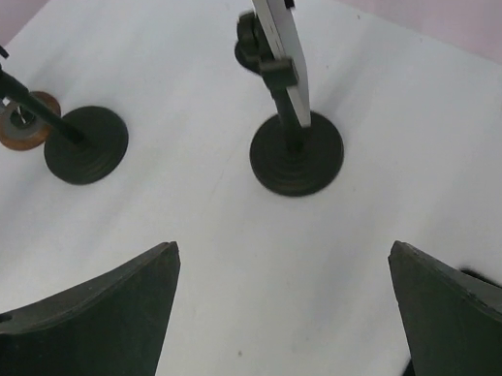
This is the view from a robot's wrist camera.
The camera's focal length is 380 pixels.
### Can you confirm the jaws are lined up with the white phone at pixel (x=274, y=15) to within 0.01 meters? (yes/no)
No.

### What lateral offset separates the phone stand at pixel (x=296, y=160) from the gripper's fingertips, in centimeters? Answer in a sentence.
Measured sideways from the fingers, the position of the phone stand at pixel (x=296, y=160) is 1.2 centimeters to the right.

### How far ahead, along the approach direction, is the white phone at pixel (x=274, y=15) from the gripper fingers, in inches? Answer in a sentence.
Ignoring sideways offset, the white phone at pixel (x=274, y=15) is ahead of the fingertips along the gripper's pointing direction by 5.8 inches.

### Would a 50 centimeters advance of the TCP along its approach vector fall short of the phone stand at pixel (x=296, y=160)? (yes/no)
No.

